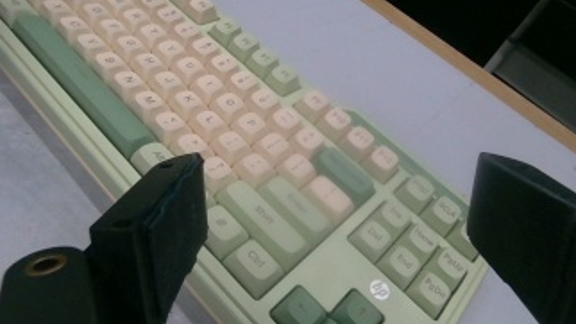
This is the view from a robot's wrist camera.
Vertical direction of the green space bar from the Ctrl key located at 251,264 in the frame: up
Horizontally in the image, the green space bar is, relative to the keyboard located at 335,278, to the left.
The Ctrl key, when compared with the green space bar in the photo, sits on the right.
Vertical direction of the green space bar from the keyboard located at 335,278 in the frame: up
